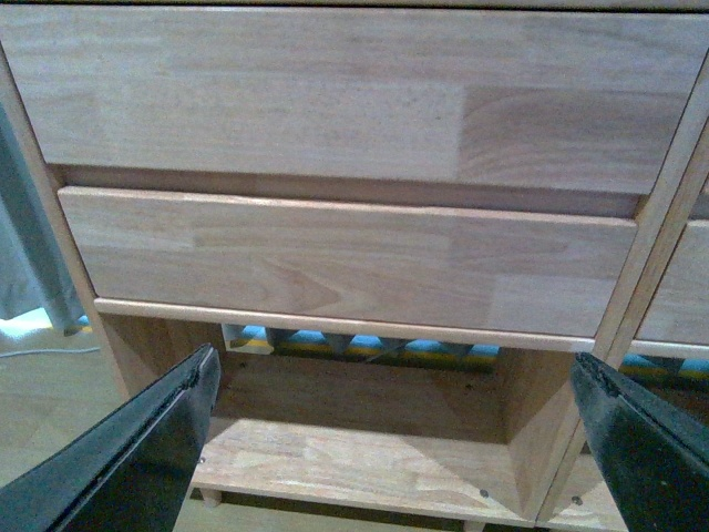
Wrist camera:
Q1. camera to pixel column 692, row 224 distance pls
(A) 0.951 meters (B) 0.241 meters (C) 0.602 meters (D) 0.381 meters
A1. D

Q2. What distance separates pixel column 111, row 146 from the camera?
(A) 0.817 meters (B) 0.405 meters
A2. B

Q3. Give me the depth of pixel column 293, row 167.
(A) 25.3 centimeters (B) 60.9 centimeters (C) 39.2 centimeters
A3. C

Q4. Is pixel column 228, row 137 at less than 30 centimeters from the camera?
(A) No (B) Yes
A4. A

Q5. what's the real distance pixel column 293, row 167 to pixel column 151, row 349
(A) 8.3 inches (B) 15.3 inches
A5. B

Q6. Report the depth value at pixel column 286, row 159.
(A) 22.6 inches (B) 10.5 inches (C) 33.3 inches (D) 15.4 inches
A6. D

